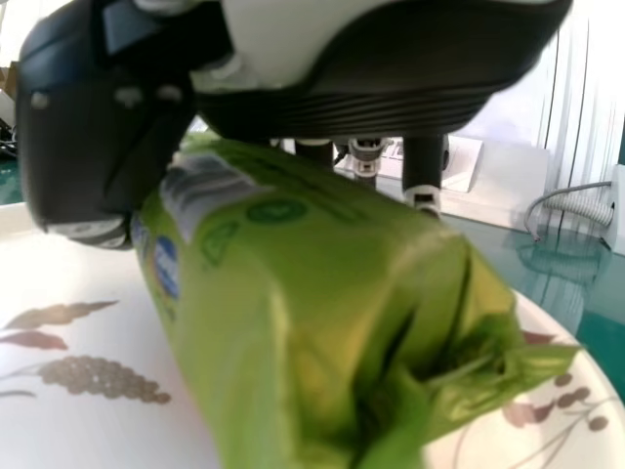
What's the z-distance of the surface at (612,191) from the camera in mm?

roughly 342 millimeters

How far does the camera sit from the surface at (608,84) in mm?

roughly 363 millimeters

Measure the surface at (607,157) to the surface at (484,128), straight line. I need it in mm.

roughly 166 millimeters

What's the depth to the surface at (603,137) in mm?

roughly 381 millimeters

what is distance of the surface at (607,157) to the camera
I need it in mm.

roughly 382 millimeters

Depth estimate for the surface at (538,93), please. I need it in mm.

roughly 411 millimeters

